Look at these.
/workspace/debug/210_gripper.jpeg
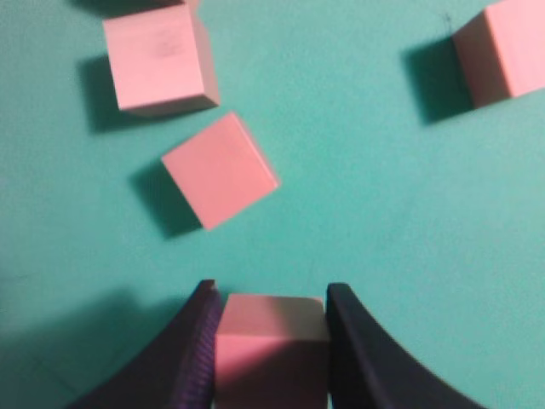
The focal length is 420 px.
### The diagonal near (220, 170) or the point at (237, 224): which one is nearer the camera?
Between the diagonal near (220, 170) and the point at (237, 224), the one closer to the camera is the diagonal near (220, 170).

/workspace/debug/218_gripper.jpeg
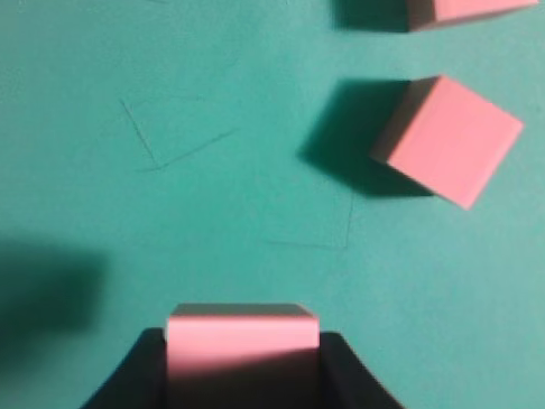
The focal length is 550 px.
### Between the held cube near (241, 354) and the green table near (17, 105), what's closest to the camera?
Of the two, the held cube near (241, 354) and the green table near (17, 105), the one nearest the camera is the held cube.

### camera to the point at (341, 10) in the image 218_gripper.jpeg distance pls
The point at (341, 10) in the image 218_gripper.jpeg lies at roughly 0.191m from the camera.

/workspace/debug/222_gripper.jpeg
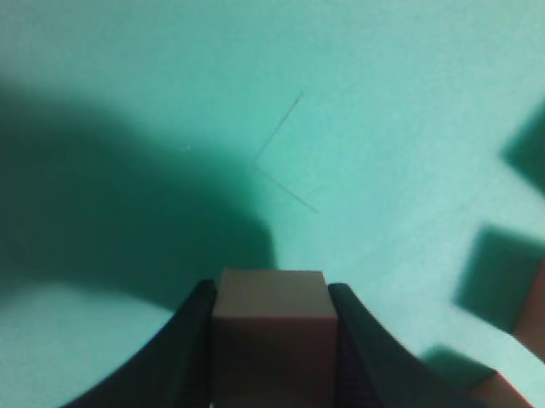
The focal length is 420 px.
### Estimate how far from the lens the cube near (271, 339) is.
The camera's distance to the cube near (271, 339) comes out to 0.100m.

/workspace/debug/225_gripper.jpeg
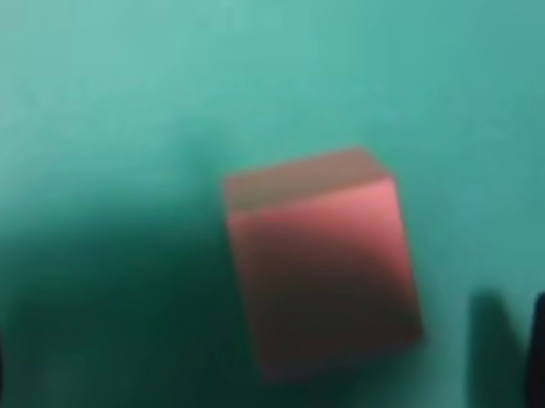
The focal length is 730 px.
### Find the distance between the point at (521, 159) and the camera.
From where the picture was taken, the point at (521, 159) is about 0.154m away.

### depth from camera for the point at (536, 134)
From the viewpoint of this photo, the point at (536, 134) is 0.152m away.

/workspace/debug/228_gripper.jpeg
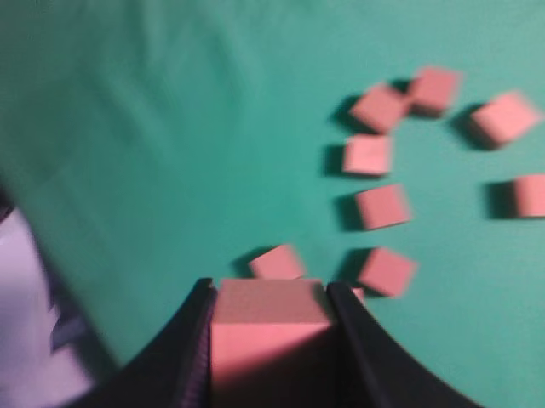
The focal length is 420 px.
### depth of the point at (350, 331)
The camera sees the point at (350, 331) at a depth of 0.088m.

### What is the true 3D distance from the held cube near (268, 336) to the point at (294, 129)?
The segment joining the held cube near (268, 336) and the point at (294, 129) has a length of 0.307m.

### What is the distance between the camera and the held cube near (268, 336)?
The camera sees the held cube near (268, 336) at a depth of 0.096m.

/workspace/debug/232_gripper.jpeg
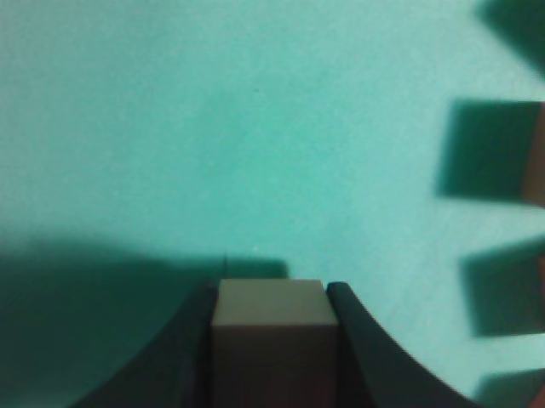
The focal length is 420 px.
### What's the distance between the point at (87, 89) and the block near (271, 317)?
The distance of the point at (87, 89) from the block near (271, 317) is about 0.084m.

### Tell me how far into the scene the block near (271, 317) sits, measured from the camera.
The camera's distance to the block near (271, 317) comes out to 0.099m.

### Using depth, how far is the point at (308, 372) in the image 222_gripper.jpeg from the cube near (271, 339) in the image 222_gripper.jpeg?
A string stretched from the point at (308, 372) in the image 222_gripper.jpeg to the cube near (271, 339) in the image 222_gripper.jpeg would measure 0.012m.

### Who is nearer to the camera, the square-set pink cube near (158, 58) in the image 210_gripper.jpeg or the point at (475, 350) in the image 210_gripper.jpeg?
Weighing the square-set pink cube near (158, 58) in the image 210_gripper.jpeg against the point at (475, 350) in the image 210_gripper.jpeg for camera distance, the nearer is the square-set pink cube near (158, 58) in the image 210_gripper.jpeg.

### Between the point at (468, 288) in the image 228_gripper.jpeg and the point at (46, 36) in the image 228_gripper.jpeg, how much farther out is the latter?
The point at (46, 36) in the image 228_gripper.jpeg is more remote from the camera than the point at (468, 288) in the image 228_gripper.jpeg by 0.161m.

